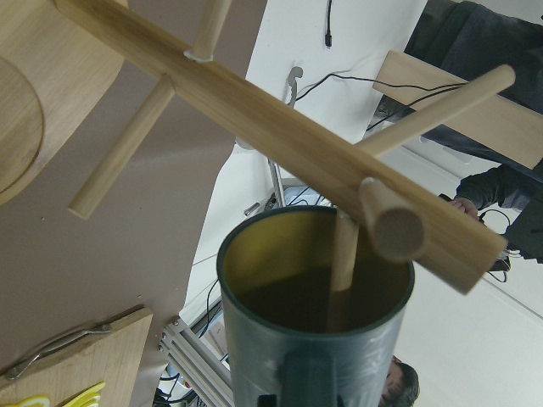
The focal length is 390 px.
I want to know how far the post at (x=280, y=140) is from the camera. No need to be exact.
17 cm

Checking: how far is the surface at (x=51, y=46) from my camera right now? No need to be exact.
26 cm

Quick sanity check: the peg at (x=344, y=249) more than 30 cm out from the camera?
No

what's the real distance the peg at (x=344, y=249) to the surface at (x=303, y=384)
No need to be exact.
6 cm

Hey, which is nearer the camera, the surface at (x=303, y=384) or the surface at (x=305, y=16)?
The surface at (x=303, y=384)

